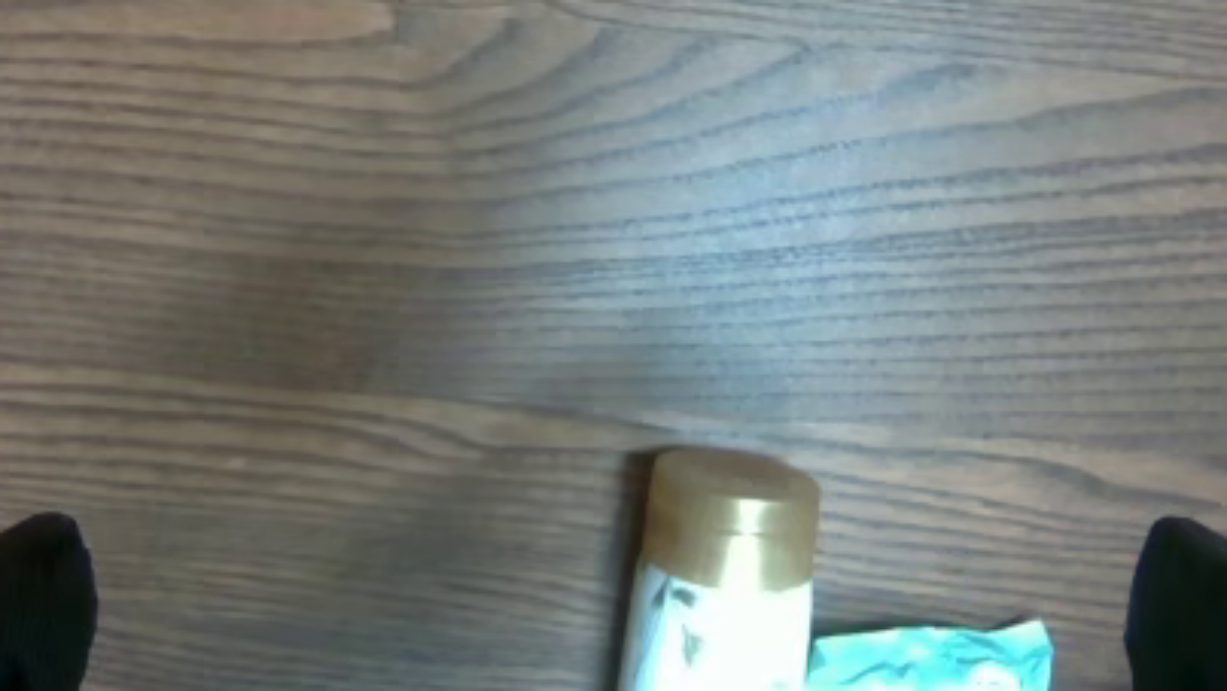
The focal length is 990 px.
**Question:** Estimate the gold cap at column 732, row 506's real width, not how big it looks in the image. Use inches. Roughly is fine. Number only.
**Answer:** 2

